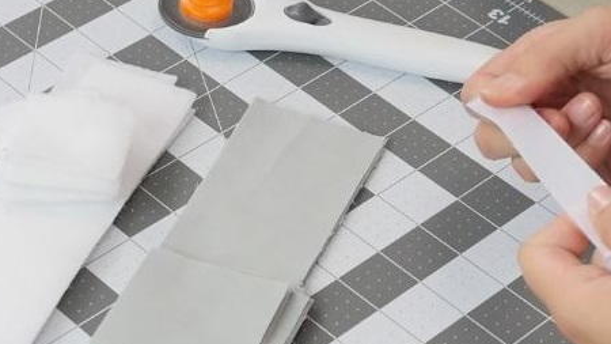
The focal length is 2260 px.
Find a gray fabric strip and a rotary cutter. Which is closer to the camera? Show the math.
Gray fabric strip: at (224, 275), depth ≈ 98.7 cm
Rotary cutter: at (310, 30), depth ≈ 109.3 cm
Depths: 98.7 < 109.3
Closer to the camera: gray fabric strip
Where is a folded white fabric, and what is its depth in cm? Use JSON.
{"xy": [61, 147], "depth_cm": 101.7}
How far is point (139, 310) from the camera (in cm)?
97.6
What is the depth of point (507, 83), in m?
0.966
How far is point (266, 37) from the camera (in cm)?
109.6
